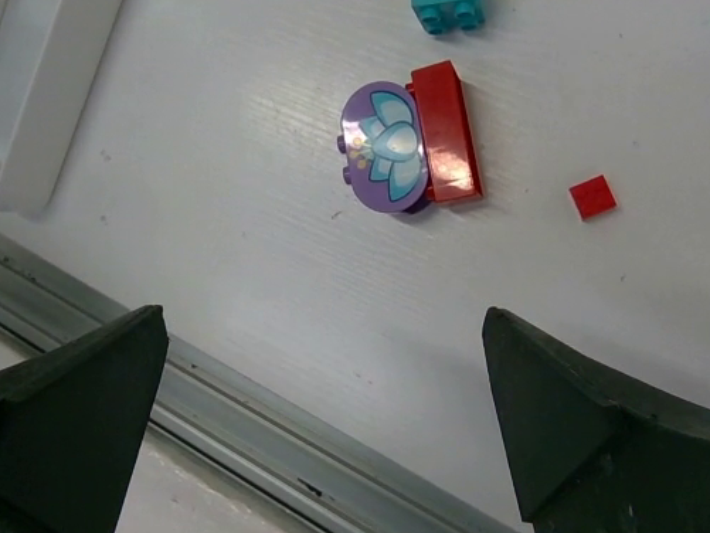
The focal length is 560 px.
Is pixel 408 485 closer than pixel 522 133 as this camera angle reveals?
No

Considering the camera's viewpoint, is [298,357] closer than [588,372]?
No

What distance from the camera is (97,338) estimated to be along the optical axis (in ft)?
0.379

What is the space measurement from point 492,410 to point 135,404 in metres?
0.199

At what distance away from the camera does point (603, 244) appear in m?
0.263

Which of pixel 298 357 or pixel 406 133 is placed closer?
pixel 406 133

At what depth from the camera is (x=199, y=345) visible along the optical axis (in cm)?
33.6

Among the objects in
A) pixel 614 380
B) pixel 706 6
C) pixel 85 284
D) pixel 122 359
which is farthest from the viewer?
pixel 85 284

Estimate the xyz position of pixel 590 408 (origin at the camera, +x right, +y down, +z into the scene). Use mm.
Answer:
(36, 22, 86)

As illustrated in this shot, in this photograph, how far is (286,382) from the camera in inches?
12.50

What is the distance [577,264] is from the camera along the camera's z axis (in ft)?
0.876

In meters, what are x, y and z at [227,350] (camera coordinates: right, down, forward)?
(-0.075, 0.050, 0.329)

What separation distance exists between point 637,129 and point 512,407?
0.188 m

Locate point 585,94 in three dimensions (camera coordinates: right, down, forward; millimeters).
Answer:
(110, -82, 262)

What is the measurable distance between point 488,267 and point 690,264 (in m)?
0.090

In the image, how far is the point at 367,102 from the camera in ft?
0.865

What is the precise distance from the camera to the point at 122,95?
1.135 feet

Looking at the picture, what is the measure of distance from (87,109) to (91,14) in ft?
0.197

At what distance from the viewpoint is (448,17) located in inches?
10.44

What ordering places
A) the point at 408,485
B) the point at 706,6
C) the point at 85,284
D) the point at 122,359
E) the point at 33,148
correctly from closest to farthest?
the point at 122,359, the point at 706,6, the point at 408,485, the point at 33,148, the point at 85,284

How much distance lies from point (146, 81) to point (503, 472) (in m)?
0.305

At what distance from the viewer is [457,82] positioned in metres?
0.255

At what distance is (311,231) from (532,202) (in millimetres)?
118
